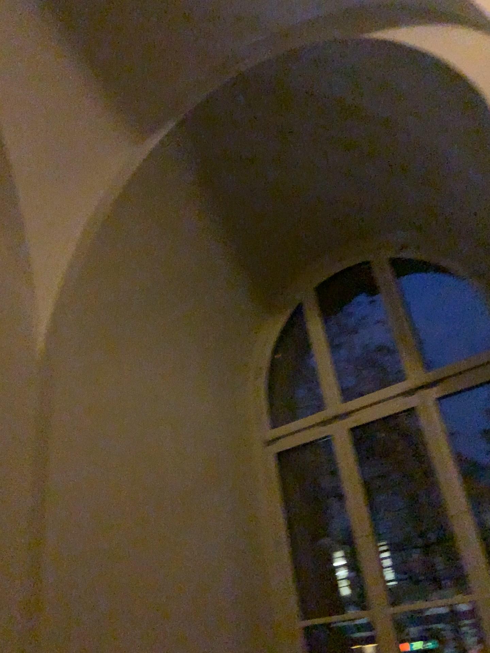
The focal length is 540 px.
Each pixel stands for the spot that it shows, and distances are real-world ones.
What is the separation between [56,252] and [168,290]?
0.71m

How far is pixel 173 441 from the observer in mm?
3219

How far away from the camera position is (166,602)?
271 cm

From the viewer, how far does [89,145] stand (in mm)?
3016

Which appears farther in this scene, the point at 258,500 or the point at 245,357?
the point at 245,357

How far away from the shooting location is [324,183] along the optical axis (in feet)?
10.6

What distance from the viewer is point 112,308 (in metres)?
3.20

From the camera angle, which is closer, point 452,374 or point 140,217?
point 452,374

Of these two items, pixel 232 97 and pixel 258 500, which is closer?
pixel 232 97

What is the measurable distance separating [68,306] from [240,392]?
135cm

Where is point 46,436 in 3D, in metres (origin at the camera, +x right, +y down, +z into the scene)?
(-0.97, 0.57, 2.67)

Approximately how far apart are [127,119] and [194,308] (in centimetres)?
122

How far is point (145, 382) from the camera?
3252 millimetres

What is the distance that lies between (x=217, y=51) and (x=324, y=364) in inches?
73.3

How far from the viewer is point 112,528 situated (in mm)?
2686

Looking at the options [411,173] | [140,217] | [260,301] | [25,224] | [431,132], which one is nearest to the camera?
[431,132]

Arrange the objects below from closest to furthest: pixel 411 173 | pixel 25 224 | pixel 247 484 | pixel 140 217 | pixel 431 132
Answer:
pixel 431 132
pixel 411 173
pixel 25 224
pixel 140 217
pixel 247 484

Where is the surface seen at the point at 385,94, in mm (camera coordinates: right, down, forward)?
(616, -982, 2365)

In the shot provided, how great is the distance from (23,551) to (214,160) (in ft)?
7.25

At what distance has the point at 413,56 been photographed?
205cm

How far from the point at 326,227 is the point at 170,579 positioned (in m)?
2.28

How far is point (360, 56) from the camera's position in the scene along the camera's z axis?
229 centimetres

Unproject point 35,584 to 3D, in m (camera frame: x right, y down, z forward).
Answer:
(-0.90, 1.14, 2.35)
